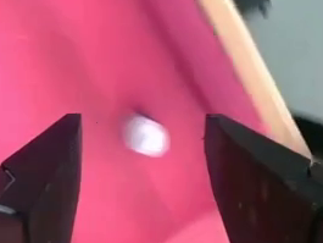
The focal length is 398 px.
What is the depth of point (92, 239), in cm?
23.9
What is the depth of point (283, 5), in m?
1.160
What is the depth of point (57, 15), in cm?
23.0
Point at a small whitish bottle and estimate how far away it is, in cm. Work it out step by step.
Position in the image: (145, 134)
Edges: (141, 153), (152, 120)
Size in pixels = √((152 - 141)² + (153 - 120)²) = 35 px
Real size ≈ 1.8 cm
Distance = focal length × real size / size in pixels = 398 × 1.8 / 35 = 20.5 cm
